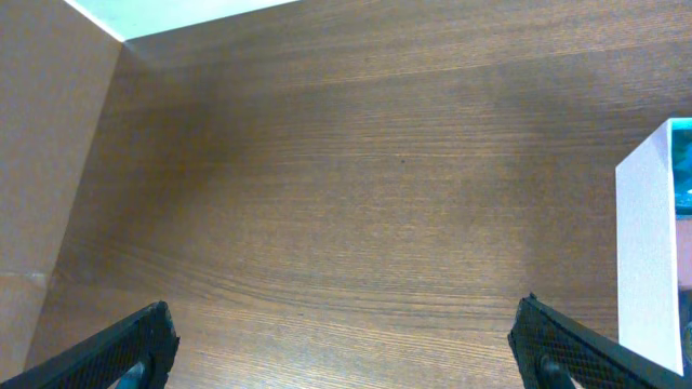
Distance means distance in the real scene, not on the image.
From point x=169, y=95 to point x=606, y=316 it is 0.609 m.
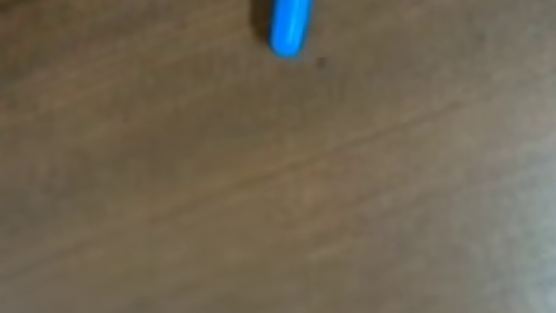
From point x=52, y=115 to point x=135, y=1 it is 0.045 m.
